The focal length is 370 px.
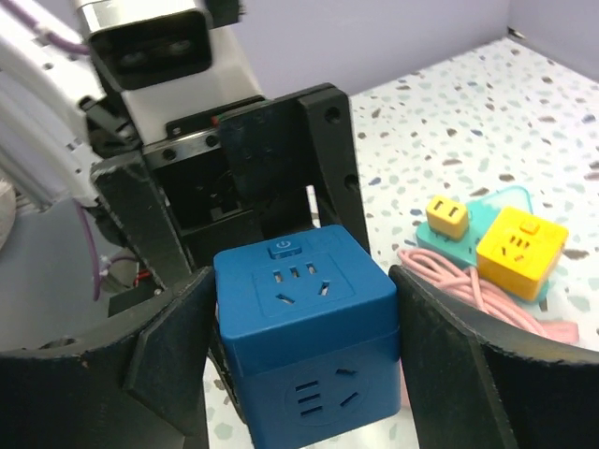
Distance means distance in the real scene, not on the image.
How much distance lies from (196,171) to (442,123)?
1.765ft

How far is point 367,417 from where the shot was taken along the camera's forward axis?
13.3cm

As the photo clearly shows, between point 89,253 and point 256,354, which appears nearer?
point 256,354

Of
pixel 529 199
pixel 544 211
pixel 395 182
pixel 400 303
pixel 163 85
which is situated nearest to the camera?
pixel 400 303

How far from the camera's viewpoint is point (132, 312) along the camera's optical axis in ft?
0.316

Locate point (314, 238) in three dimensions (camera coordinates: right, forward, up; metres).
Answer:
(0.003, 0.155, -0.004)

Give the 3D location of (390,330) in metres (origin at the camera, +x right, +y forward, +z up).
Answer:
(0.027, 0.121, -0.033)

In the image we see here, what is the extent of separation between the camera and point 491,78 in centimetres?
66.4

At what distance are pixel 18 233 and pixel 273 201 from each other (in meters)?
0.740

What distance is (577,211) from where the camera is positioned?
0.445 meters

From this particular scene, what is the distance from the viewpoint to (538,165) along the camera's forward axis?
50.7 centimetres

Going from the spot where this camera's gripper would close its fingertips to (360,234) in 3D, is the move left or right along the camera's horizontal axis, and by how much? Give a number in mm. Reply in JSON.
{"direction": "right", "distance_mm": 27}

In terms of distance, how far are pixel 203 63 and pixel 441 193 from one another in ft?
1.413

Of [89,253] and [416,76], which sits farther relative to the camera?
[416,76]

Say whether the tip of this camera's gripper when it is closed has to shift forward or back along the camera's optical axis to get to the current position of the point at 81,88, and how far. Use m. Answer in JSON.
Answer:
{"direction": "forward", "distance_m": 0.116}

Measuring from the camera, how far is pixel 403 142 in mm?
609

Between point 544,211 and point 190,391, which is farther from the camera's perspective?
point 544,211

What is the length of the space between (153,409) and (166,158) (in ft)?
0.374

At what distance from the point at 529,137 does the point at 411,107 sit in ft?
0.675

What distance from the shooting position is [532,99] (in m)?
0.599

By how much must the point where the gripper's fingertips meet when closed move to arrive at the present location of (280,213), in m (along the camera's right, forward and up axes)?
(-0.014, 0.067, 0.028)

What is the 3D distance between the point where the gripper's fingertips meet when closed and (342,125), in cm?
7.0

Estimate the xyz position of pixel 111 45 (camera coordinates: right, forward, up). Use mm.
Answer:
(-71, 132, 67)

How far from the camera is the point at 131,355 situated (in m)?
0.077

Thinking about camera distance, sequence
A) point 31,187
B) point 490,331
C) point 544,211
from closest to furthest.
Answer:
1. point 490,331
2. point 544,211
3. point 31,187

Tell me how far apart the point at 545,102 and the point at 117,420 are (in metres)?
0.708

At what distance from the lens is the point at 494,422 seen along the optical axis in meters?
0.066
